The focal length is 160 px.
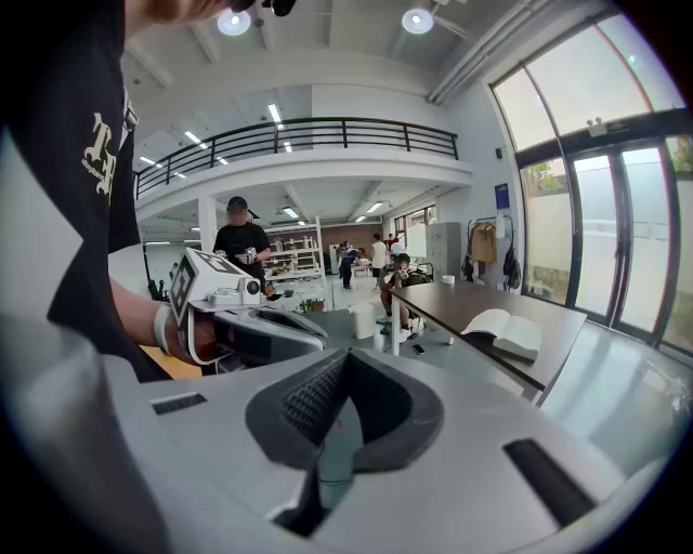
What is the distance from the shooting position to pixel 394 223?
226.61 inches

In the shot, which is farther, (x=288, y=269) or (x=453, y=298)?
(x=288, y=269)

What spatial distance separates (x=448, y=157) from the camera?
2966 mm

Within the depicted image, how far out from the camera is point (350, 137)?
2648 millimetres

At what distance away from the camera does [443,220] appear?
13.563 feet

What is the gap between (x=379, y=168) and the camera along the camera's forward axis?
2629 millimetres

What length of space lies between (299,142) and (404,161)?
2020 millimetres

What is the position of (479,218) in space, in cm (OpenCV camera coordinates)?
(280.9, -117.5, 290.2)

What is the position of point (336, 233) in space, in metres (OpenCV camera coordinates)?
(-0.465, -1.396, 5.726)

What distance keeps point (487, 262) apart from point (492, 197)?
131.2cm

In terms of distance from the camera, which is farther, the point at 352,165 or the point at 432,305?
the point at 352,165

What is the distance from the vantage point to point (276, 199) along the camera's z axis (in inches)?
162.06

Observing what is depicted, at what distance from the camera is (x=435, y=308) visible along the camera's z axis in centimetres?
90.8

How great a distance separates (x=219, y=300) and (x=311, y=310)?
3.234 m

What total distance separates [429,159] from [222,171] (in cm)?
387.8

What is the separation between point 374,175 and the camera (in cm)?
265.8

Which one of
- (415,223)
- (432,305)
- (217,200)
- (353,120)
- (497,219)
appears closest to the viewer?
(432,305)
